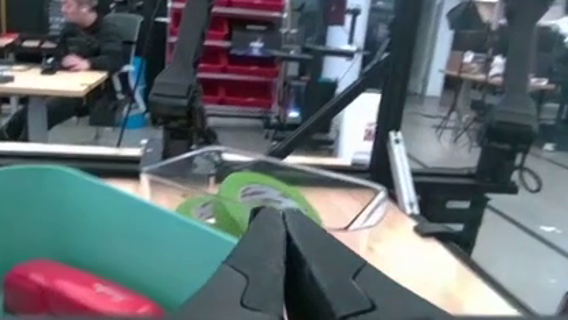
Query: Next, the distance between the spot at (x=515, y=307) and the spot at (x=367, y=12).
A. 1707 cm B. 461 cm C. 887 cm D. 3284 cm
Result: B. 461 cm
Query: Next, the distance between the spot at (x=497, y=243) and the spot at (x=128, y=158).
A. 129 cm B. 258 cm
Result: B. 258 cm
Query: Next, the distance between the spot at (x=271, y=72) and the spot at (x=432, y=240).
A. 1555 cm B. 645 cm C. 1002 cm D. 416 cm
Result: D. 416 cm
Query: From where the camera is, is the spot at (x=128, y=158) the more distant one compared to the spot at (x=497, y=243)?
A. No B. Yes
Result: A. No
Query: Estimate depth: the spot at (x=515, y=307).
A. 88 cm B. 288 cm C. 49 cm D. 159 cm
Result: C. 49 cm
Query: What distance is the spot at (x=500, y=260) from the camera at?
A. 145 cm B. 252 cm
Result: B. 252 cm
